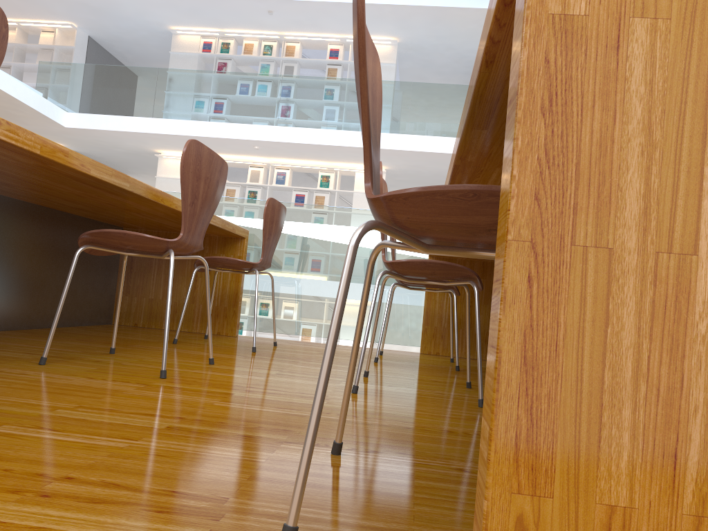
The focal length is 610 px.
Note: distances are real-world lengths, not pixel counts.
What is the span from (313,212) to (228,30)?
728cm

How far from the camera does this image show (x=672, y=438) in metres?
0.36

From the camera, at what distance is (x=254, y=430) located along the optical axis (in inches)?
46.3

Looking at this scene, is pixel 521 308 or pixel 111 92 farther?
pixel 111 92

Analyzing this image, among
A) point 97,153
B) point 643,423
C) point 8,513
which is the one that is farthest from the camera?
point 97,153

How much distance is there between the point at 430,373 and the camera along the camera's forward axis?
8.12ft

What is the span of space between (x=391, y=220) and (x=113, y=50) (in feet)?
38.8

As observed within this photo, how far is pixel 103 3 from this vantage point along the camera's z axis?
9198 millimetres

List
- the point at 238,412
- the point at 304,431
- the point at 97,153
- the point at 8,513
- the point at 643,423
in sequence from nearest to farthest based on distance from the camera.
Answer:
the point at 643,423
the point at 8,513
the point at 304,431
the point at 238,412
the point at 97,153

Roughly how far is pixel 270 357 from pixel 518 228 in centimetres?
222

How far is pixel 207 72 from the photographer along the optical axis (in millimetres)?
8714

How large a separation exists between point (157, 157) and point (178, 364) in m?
8.92

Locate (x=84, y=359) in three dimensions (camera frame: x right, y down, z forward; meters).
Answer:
(-0.85, 0.30, 1.95)

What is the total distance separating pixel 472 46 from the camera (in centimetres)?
950

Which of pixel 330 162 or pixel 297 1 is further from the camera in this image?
pixel 330 162

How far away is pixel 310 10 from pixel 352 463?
879 cm

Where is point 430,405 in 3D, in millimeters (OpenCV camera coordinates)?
(209, 382, 1673)

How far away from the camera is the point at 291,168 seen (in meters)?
9.72

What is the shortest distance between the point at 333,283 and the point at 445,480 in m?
2.62

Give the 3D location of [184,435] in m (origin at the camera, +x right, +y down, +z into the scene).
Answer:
(-0.30, 0.30, 1.08)

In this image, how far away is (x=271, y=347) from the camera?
2.99 meters

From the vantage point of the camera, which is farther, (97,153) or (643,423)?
(97,153)

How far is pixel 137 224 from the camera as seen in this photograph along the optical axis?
3.23m
